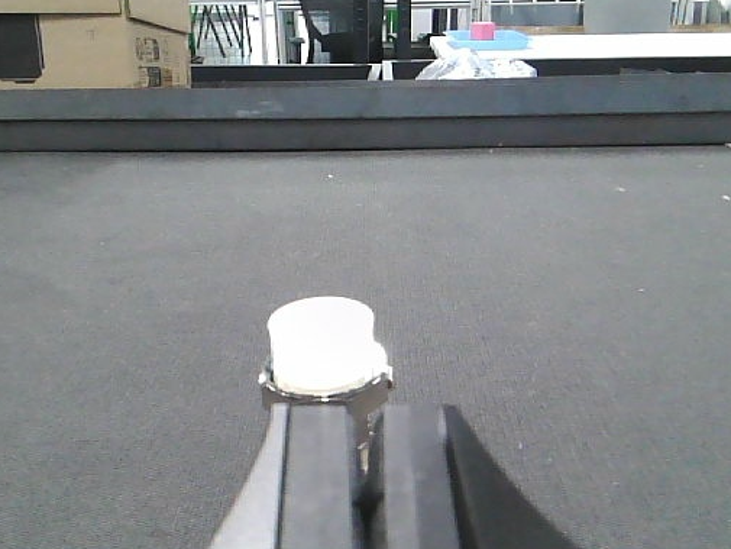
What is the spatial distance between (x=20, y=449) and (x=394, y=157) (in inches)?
22.63

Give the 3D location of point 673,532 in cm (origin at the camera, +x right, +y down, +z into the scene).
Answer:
(12.6, 10.6, 29.7)

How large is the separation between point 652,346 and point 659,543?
0.552 ft

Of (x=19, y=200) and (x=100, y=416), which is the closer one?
(x=100, y=416)

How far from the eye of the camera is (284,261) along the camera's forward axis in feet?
1.891

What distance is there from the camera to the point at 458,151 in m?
0.869

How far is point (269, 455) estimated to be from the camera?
95 mm

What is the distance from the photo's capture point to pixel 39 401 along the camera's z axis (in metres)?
0.404

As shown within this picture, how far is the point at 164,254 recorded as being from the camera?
23.52 inches

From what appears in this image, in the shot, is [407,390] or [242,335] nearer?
[407,390]

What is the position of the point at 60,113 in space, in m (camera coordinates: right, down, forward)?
(-0.367, -0.194, 0.862)

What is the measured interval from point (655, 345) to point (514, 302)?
0.098m

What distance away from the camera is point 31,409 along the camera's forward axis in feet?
1.307

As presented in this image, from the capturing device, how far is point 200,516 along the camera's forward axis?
0.320m

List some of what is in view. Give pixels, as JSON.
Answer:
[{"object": "white table", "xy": [582, 45]}]

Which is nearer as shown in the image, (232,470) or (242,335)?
(232,470)

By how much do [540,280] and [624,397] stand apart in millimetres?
157

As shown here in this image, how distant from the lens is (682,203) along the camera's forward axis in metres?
0.678
